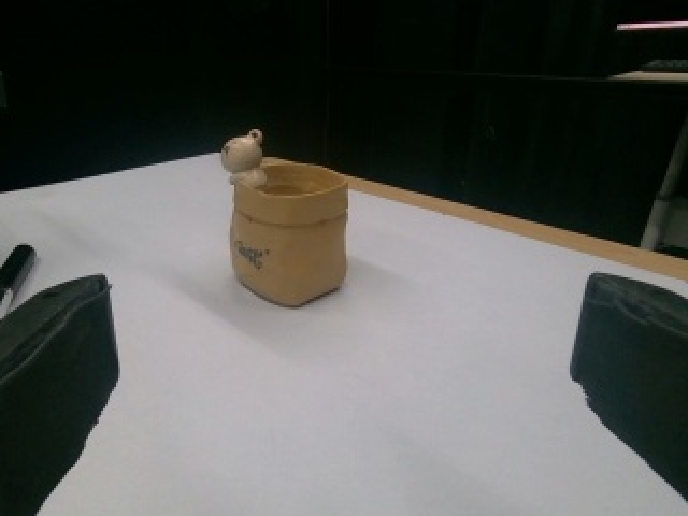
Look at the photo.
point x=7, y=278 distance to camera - 0.30 m
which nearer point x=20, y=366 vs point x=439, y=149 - Point x=20, y=366
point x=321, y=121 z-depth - 1.58 m
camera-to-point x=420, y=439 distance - 0.21 m
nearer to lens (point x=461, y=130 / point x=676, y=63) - Point x=676, y=63
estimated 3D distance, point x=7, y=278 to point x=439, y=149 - 1.49 m
